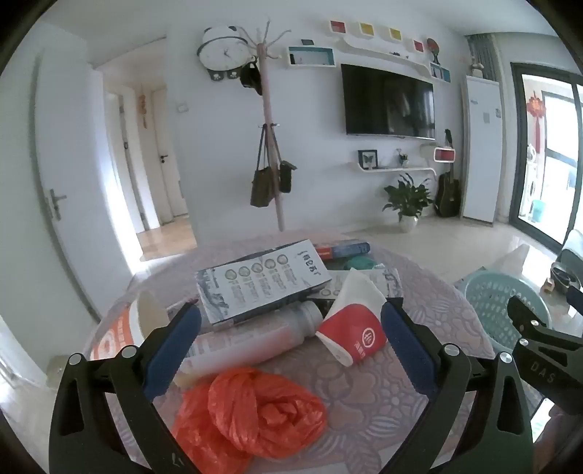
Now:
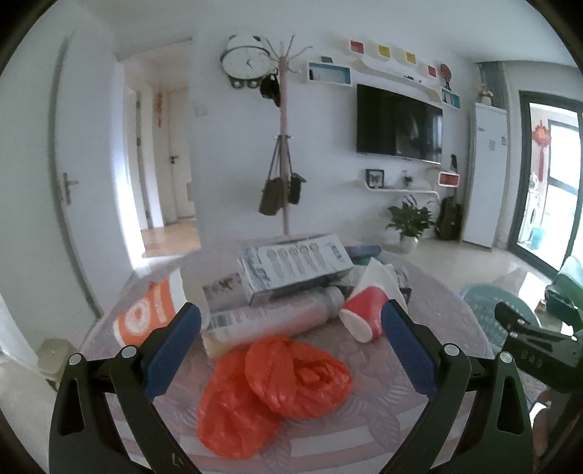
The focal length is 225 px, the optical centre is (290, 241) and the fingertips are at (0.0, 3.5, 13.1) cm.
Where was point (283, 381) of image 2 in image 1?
[245, 422]
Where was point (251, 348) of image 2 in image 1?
[213, 383]
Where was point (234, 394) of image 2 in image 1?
[198, 432]
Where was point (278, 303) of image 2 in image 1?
[244, 328]
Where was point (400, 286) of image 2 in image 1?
[389, 296]
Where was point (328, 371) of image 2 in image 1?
[297, 408]
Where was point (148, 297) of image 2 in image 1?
[113, 329]
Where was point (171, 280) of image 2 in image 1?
[130, 314]
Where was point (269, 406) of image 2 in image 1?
[233, 445]
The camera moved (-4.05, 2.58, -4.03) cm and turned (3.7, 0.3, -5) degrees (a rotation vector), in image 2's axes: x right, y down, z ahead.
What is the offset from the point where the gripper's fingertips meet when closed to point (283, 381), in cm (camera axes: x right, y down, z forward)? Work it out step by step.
Match in image 1: (245, 422)
Lens distortion: too large to triangulate
Estimated depth ≈ 15.3 cm
Right of the camera ≈ -0.5 cm
Down from the camera ≈ 11.1 cm
From the fingertips = (right, down, depth) - fingertips = (-0.5, 11.1, 15.3) - (0.0, 3.5, 13.1) = (-0.5, 7.6, 2.2) cm
Would closing now pinch that exact spot? no
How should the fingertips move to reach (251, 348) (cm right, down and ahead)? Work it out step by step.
Match in image 1: (213, 383)
Lens distortion: too large to triangulate
Estimated depth ≈ 18.6 cm
Right of the camera ≈ -3.5 cm
Down from the camera ≈ 9.7 cm
From the fingertips = (right, down, depth) - fingertips = (-3.5, 9.7, 18.6) - (0.0, 3.5, 13.1) = (-3.5, 6.2, 5.5) cm
Would closing now pinch that exact spot? no
